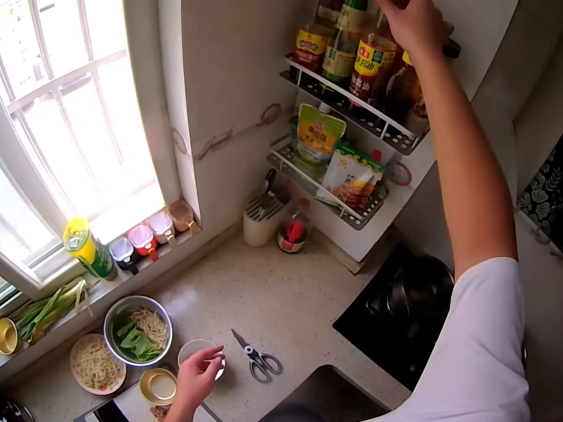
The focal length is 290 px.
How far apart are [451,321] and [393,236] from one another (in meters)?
0.866

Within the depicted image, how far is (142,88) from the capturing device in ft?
1.584

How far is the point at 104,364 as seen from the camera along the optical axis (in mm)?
634

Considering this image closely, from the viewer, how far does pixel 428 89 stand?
0.978 feet

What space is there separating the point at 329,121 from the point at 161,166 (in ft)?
1.417

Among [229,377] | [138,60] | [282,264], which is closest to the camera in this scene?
[138,60]

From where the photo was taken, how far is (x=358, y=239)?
3.019 ft

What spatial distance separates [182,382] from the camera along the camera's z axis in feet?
1.496

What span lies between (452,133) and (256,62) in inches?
16.94

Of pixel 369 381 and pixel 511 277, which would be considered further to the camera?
pixel 369 381

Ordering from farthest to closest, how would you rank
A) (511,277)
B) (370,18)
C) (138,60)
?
(138,60) > (370,18) > (511,277)

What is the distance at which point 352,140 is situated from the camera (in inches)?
27.90

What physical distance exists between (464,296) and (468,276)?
0.024 meters

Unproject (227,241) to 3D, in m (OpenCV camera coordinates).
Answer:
(-0.190, 0.108, 1.007)

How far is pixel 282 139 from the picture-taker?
0.783 meters

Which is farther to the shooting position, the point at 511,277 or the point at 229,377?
the point at 229,377

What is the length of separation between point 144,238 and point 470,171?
77.9 centimetres

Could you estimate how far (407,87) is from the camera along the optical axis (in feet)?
1.431

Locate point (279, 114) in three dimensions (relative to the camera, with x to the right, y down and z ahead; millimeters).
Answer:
(-5, -261, 752)

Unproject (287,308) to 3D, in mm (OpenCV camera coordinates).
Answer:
(21, 315, 894)

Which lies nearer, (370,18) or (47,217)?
(370,18)

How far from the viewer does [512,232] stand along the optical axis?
25.0cm

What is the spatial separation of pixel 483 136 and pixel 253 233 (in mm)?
763
